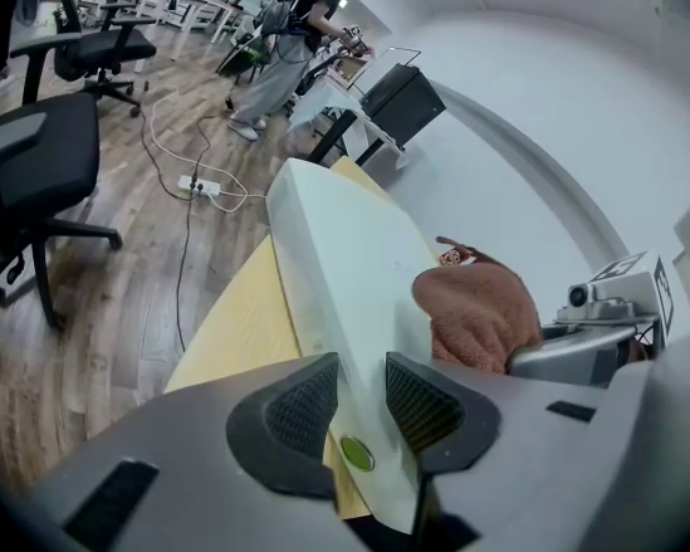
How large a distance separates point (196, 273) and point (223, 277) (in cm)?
12.0

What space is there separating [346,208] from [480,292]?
12.0 centimetres

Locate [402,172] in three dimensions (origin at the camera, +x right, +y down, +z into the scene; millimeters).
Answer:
(531, -961, 1567)

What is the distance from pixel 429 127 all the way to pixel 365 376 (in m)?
2.122

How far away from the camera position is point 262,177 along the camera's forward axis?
1.233 m

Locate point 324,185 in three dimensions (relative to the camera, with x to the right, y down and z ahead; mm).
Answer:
(-18, -76, 150)

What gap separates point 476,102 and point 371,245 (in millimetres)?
1811

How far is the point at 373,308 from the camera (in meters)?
0.133

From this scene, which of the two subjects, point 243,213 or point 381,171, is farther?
point 381,171

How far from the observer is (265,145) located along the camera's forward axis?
142.1cm

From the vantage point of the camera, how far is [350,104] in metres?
0.993

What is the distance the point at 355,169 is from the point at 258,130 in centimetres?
172.3

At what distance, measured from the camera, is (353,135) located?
8.165 ft

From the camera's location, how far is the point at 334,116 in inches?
113.68

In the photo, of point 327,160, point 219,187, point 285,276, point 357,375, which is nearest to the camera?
point 357,375

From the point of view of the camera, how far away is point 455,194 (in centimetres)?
115.5

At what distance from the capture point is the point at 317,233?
0.130 meters

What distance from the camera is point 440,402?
6.7cm

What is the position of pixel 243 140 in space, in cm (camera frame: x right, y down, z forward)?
(-86.4, -109.7, 125.6)

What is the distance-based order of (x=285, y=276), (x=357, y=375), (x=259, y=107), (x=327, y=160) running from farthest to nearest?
1. (x=327, y=160)
2. (x=259, y=107)
3. (x=285, y=276)
4. (x=357, y=375)

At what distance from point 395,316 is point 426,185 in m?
1.566

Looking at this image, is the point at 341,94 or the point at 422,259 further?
the point at 341,94

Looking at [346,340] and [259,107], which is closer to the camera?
[346,340]
